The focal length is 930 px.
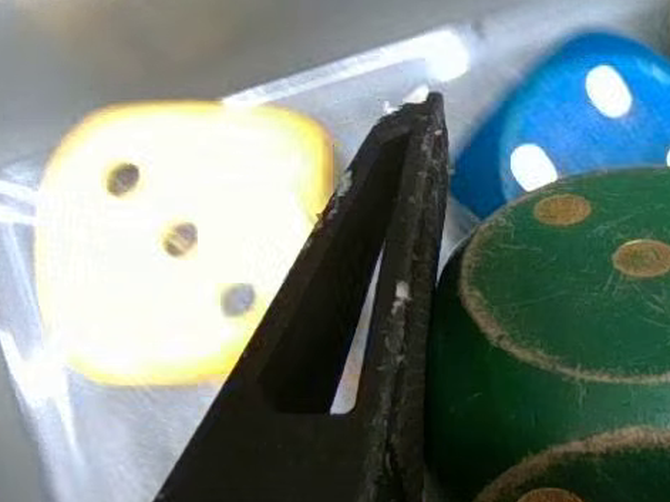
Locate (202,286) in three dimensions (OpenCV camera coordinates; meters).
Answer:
(-0.025, 0.007, 0.195)

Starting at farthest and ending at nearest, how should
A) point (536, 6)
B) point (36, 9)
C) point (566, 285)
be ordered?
point (536, 6) > point (36, 9) > point (566, 285)

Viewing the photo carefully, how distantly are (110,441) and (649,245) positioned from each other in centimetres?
17.9

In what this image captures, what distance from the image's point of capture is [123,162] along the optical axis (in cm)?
19.7

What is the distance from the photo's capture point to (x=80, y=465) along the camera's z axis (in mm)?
243

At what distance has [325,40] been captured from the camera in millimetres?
223

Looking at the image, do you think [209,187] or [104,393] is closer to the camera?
[209,187]

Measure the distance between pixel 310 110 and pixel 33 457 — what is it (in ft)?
0.334

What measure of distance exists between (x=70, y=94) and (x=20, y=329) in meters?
0.059

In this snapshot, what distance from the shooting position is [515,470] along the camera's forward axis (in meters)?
0.082

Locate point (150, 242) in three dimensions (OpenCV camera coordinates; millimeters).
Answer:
(-34, -2, 194)

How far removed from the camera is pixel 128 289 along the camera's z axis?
0.194 meters

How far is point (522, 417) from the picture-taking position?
8.2cm

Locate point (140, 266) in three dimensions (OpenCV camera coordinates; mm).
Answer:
(-36, 2, 194)

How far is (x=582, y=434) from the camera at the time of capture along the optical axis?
0.257 ft

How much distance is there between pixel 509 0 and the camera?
8.69 inches

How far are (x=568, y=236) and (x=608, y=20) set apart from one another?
151mm

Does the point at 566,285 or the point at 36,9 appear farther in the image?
the point at 36,9

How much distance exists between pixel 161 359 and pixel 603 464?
0.130m

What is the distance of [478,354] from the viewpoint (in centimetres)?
8.6

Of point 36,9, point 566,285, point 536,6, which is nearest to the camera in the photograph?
point 566,285

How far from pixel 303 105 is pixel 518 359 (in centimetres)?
16.0
